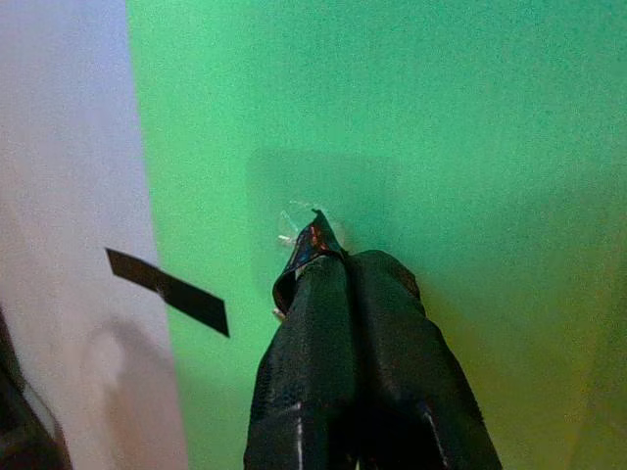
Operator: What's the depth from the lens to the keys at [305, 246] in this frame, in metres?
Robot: 0.09 metres or so.
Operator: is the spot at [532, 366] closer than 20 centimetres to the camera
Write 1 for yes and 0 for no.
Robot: 1
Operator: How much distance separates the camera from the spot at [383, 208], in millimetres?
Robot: It's roughly 102 millimetres from the lens.
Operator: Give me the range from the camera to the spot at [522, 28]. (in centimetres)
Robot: The depth is 7 centimetres.
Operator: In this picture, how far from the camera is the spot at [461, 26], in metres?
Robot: 0.08 metres from the camera.
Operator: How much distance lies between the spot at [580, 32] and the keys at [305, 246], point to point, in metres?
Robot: 0.07 metres or so.
